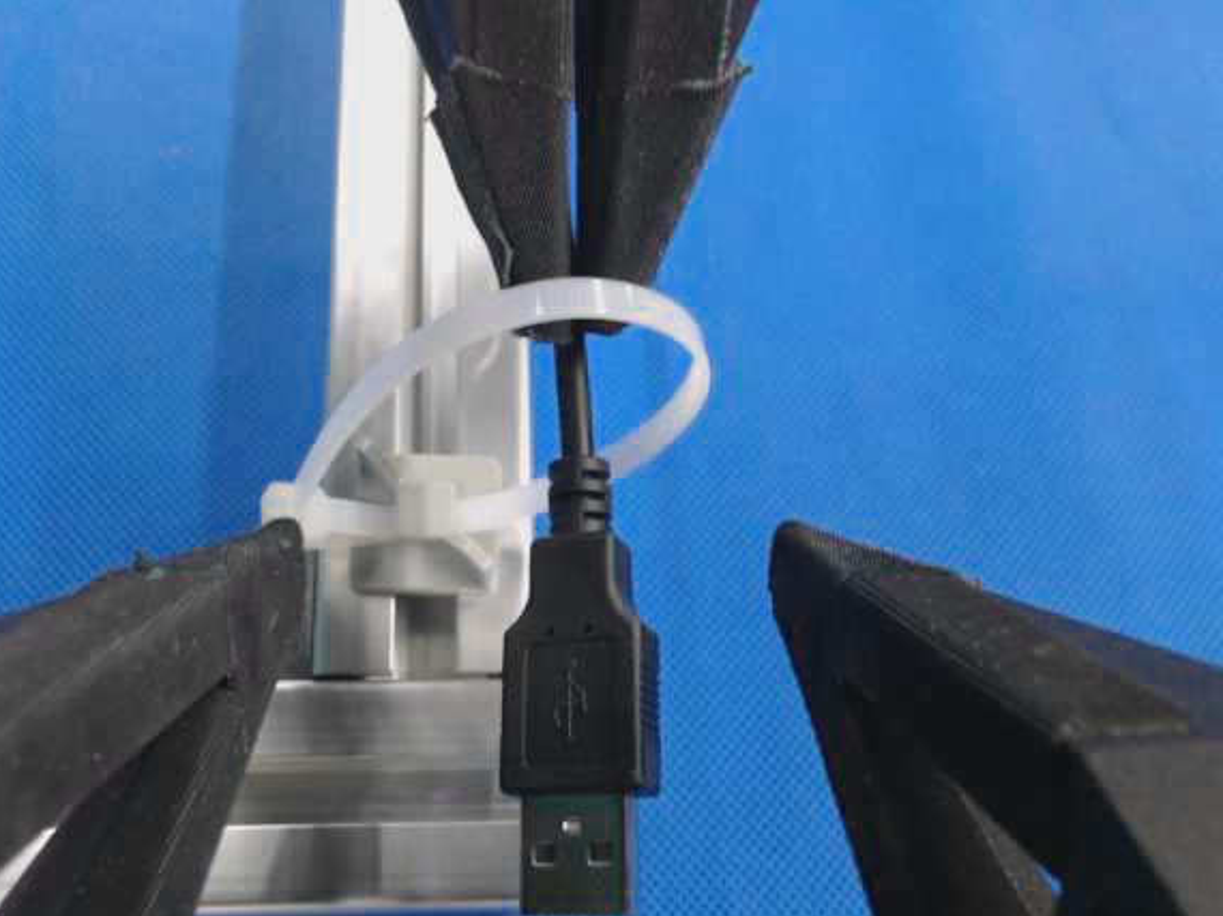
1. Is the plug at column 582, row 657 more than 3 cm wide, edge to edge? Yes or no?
No.
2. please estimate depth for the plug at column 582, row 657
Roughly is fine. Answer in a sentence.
Looking through the camera, the plug at column 582, row 657 is about 0.14 m away.
